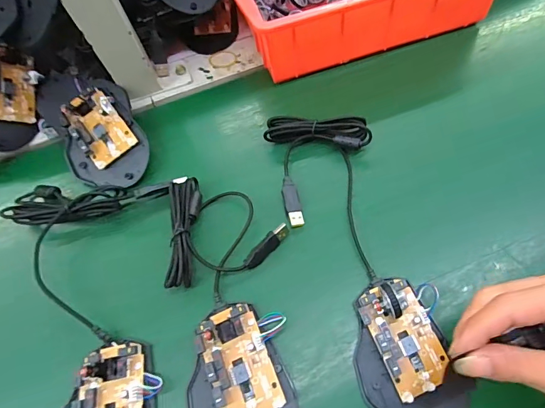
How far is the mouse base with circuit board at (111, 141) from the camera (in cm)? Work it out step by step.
Edges: (104, 81), (104, 188)
Physical size ≈ 10.4 cm
Size in pixels = 188 - 81 = 107 px
Focal length ≈ 390 px
Depth = focal length · physical size / size in pixels = 390 · 10.4 / 107 = 37.9 cm
